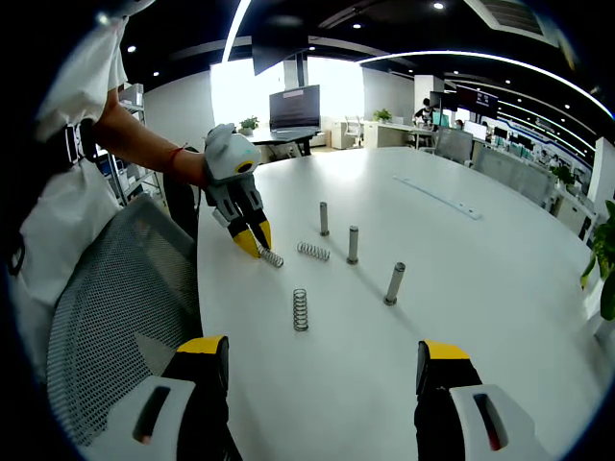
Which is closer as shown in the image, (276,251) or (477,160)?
(276,251)

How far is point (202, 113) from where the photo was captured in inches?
114.16

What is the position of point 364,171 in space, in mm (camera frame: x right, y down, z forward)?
(155, -245, 637)

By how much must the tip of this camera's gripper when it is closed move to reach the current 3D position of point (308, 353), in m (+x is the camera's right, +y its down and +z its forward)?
(-0.013, 0.048, 0.058)

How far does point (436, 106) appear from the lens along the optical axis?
262.7cm

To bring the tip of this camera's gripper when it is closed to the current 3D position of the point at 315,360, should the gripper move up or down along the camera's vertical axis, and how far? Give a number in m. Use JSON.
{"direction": "down", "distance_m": 0.052}

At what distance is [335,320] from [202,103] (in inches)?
176.24

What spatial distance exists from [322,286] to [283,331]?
78 mm

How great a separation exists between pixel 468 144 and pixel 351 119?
3.253 meters

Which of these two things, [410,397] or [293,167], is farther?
[293,167]

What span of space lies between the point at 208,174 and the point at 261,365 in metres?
0.252

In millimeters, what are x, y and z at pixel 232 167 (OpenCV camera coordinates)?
(-112, -101, 234)

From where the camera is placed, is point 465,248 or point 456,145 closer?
point 465,248

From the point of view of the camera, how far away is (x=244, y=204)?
29.7cm

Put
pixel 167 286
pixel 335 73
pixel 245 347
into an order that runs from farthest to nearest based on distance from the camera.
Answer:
pixel 335 73 → pixel 167 286 → pixel 245 347

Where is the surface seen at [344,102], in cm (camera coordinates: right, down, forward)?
(63.3, -345.8, 402.4)

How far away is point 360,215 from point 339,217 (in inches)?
1.71

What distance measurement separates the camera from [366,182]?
0.548 m

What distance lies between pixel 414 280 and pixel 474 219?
0.290 m

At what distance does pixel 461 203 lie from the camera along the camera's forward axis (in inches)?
17.47

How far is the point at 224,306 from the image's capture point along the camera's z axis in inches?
9.16

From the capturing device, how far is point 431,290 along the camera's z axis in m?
0.236

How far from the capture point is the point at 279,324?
0.214 metres

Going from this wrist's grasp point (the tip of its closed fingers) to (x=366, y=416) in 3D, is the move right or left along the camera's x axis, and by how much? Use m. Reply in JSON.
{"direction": "right", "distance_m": 0.038}

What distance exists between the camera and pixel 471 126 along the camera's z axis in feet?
5.881

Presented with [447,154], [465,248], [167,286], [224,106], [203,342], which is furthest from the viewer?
[224,106]

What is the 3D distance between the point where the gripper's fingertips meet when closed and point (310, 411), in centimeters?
8.6
